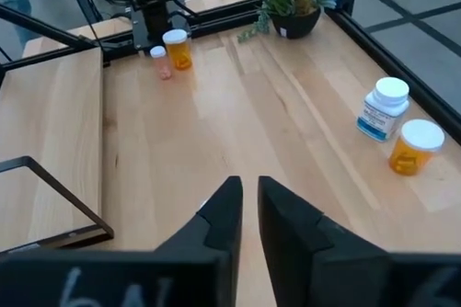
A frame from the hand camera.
Operator: how far in front of the tool tip is the white cap at (421, 133), along the approach
Report lengths in centimeters.
Robot: 24.0
Operator: Side offset from my fingertips to the white-capped bottle at (387, 99) in centimeters? Use signs: + is right.
Robot: 20.6
Operator: Distance the end effector must still advance to draw even with the white-capped bottle at (387, 99) in centimeters?
Robot: 28.1
Operator: How far must the arm move sideways so the gripper is aligned with the white cap at (421, 133) in centimeters? Positive means right.
Robot: 23.2
